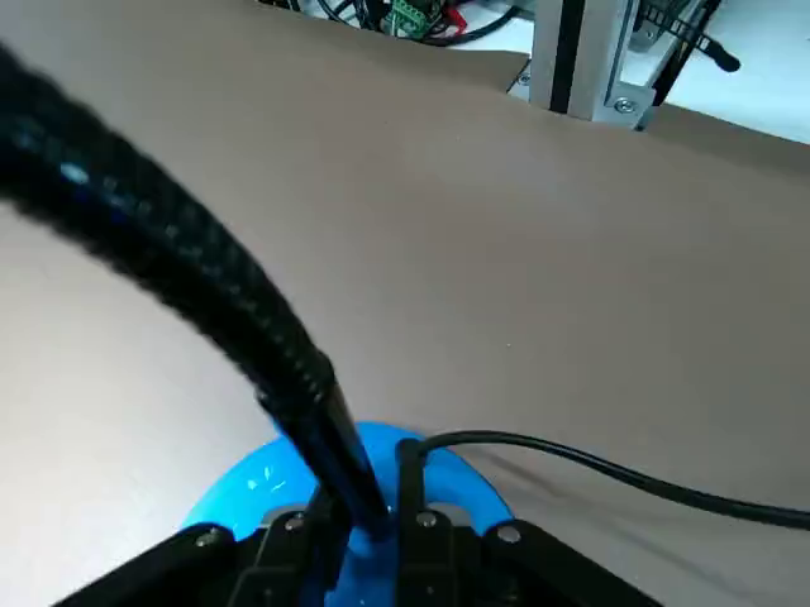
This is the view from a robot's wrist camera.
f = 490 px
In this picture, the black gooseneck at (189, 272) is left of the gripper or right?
left
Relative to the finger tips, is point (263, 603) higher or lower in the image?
lower
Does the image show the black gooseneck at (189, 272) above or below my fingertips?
above
